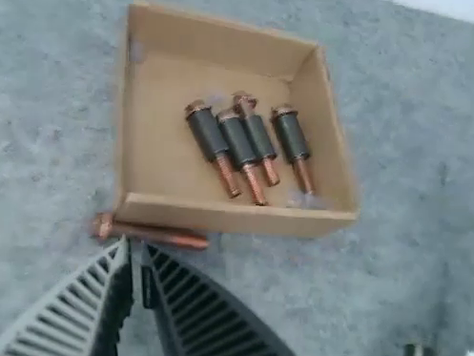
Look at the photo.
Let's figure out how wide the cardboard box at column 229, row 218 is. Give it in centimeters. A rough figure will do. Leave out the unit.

17

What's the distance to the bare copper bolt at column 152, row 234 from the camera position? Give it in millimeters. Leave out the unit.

264

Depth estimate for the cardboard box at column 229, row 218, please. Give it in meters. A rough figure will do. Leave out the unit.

0.26

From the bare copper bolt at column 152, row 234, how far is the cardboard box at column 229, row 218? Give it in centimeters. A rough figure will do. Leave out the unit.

5

